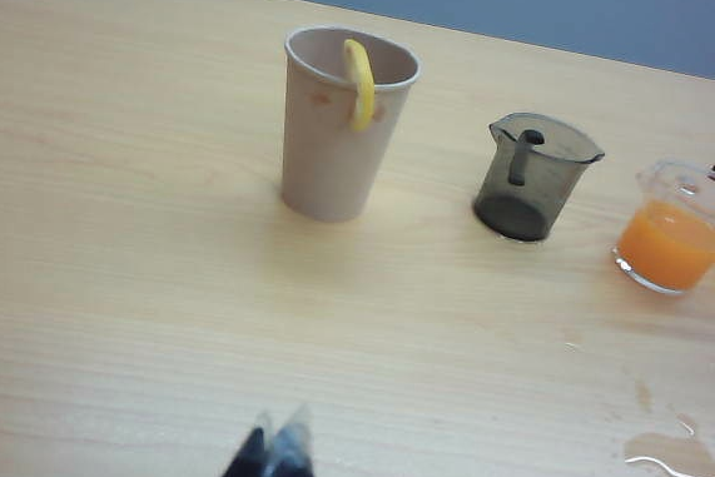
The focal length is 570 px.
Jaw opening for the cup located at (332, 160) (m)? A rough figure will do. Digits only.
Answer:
0.06
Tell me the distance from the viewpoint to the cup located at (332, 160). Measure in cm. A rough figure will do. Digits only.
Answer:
30
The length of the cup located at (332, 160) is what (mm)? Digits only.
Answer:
109
